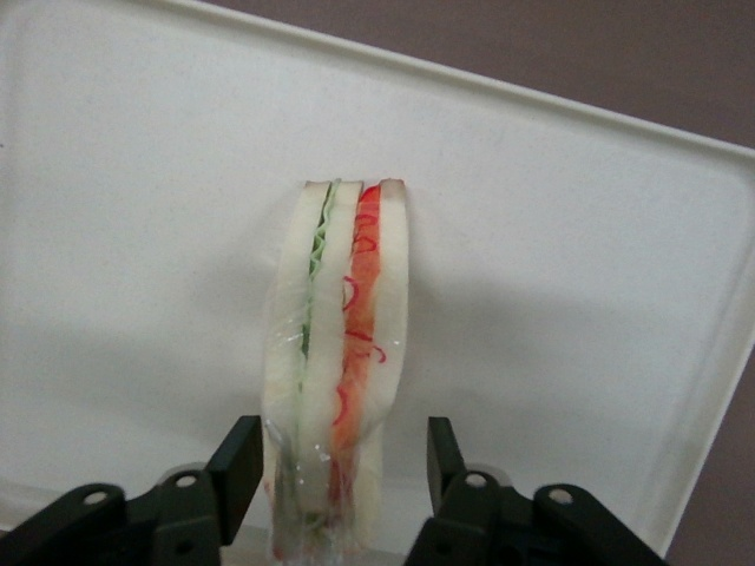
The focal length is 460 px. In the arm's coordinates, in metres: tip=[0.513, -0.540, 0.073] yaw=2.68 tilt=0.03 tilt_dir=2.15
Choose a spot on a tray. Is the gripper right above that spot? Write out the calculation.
Tray: pixel (583, 289)
Going straight down, the gripper lands at: (346, 435)
Offset right in the picture ~ 0.115 m
Offset up in the picture ~ 0.040 m
Picture right, in the arm's axes = (cos(yaw), sin(yaw)) = (cos(2.68), sin(2.68)) = (-0.895, 0.445)
Picture up, in the arm's axes = (-sin(yaw), cos(yaw)) = (-0.445, -0.895)
Move = offset right * picture right + offset up * picture up = 0.115 * (-0.895, 0.445) + 0.040 * (-0.445, -0.895) = (-0.121, 0.015) m
New position = tip + move = (0.513, -0.540) + (-0.121, 0.015) = (0.392, -0.525) m
Distance to move = sqrt((-0.121)**2 + 0.015**2) = 0.122 m
Lined up (within 0.02 m)? 0.122 >= 0.02, so no
